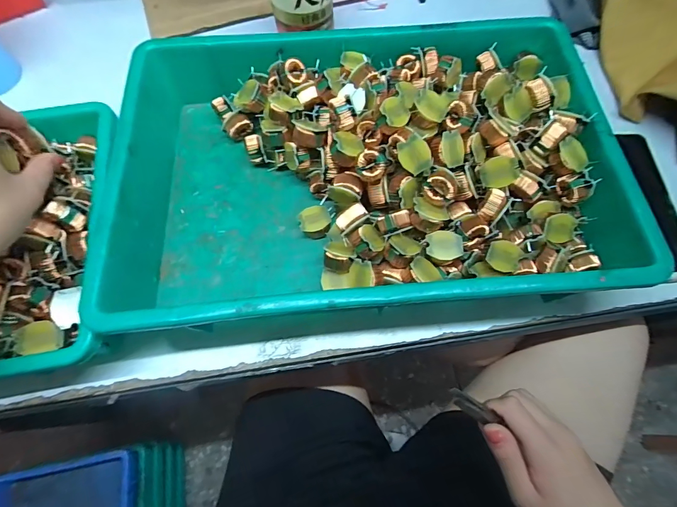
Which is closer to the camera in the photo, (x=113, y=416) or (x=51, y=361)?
(x=51, y=361)

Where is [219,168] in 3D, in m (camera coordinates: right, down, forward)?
(-0.127, -0.092, 0.399)

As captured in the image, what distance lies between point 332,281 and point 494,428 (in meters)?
0.171

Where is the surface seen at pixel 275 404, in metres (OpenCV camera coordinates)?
(-0.077, 0.188, 0.468)

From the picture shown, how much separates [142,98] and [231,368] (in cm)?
26.4

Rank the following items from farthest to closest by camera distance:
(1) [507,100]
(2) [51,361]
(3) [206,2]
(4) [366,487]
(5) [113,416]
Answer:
(5) [113,416] > (3) [206,2] > (4) [366,487] > (1) [507,100] > (2) [51,361]

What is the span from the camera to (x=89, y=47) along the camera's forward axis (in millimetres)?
508

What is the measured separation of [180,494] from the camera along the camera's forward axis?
0.893 meters

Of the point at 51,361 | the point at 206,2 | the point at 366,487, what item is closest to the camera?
the point at 51,361

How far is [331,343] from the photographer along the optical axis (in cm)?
33.0

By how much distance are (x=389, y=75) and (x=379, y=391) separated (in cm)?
85.2

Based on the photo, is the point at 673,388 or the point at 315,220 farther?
the point at 673,388

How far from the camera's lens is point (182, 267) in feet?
1.170

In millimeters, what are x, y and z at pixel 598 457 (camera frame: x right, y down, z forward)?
(288, 226, 401)

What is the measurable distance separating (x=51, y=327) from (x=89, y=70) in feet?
1.235

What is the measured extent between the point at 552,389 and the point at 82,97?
26.50 inches

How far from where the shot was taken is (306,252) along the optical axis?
359mm

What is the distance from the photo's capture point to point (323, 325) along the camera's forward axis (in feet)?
1.082

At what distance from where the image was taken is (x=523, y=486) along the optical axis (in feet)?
0.888

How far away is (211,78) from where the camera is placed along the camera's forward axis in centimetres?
40.9

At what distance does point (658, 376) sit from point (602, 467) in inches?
35.48

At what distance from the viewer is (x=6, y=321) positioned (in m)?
0.291

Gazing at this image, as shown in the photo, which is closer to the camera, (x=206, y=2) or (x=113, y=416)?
(x=206, y=2)
